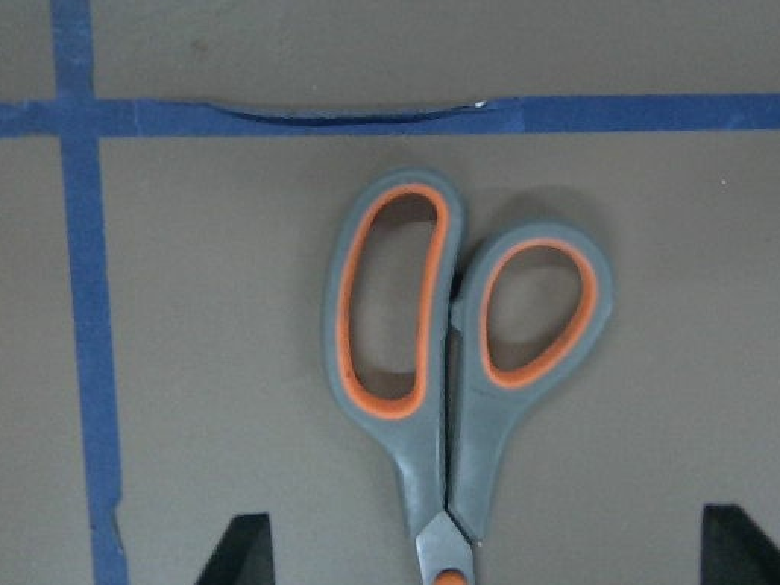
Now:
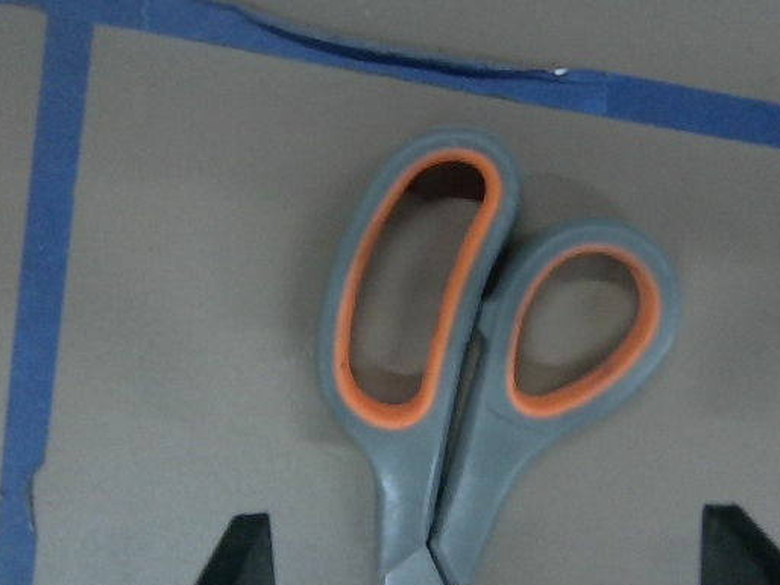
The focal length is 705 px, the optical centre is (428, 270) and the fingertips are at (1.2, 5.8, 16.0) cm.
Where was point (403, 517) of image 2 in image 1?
[420, 489]
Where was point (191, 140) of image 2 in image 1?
[193, 216]
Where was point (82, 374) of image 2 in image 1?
[140, 420]
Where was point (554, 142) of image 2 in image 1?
[486, 162]
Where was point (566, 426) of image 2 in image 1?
[540, 390]
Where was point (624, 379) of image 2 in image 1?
[579, 344]
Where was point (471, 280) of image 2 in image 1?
[437, 288]
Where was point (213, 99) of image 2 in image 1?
[204, 180]
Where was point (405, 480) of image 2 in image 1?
[416, 458]
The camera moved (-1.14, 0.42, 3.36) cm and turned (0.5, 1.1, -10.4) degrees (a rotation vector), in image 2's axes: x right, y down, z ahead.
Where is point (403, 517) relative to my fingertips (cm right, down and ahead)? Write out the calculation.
Same point in image 1: (420, 489)
Lens distortion: small
Corrected for the turn = (420, 489) rotated by (-0.5, -1.1, 10.4) degrees = (366, 490)
Parallax in x = 366 - 403 = -37 px
Pixels from centre = 366 - 428 = -62 px
Depth = (focal length * move right - pixels from centre * move ahead) / parallax = (705 * (-1.14) - (-62) * 3.36) / (-37) = (-803.7 - (-208.32)) / (-37) = -595.38 / (-37) = 16.1 cm
Right of the camera = (x - centre x) * depth / focal length = (403 - 428) * 16.1 / 705 = -0.6 cm
Down from the camera = (y - centre y) * depth / focal length = (517 - 270) * 16.1 / 705 = 5.6 cm
From the fingertips = (right, down, depth) - fingertips = (-0.6, 5.6, 16.1) - (1.2, 5.8, 16.0) = (-1.8, -0.2, 0.1) cm
Between the fingers? yes
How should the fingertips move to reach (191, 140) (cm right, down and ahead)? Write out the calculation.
Same point in image 1: (193, 216)
Lens distortion: small
Corrected for the turn = (193, 216) rotated by (-0.5, -1.1, 10.4) degrees = (191, 179)
Parallax in y = 179 - 140 = 39 px
Pixels from centre = 179 - 270 = -91 px
Depth = (focal length * move down - pixels from centre * move ahead) / parallax = (705 * 0.42 - (-91) * 3.36) / 39 = (296.1 - (-305.76)) / 39 = 601.86 / 39 = 15.4 cm
Right of the camera = (x - centre x) * depth / focal length = (191 - 428) * 15.4 / 705 = -5.2 cm
Down from the camera = (y - centre y) * depth / focal length = (140 - 270) * 15.4 / 705 = -2.8 cm
From the fingertips = (right, down, depth) - fingertips = (-5.2, -2.8, 15.4) - (1.2, 5.8, 16.0) = (-6.4, -8.6, -0.6) cm
Between the fingers? no
